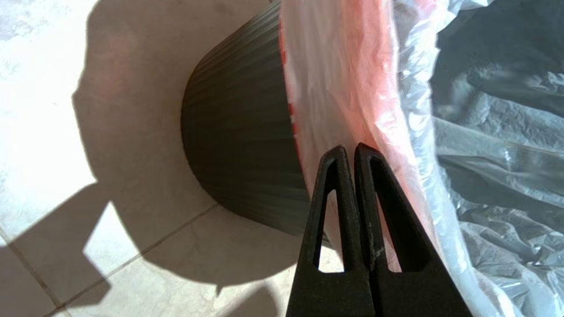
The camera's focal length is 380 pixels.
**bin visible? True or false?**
True

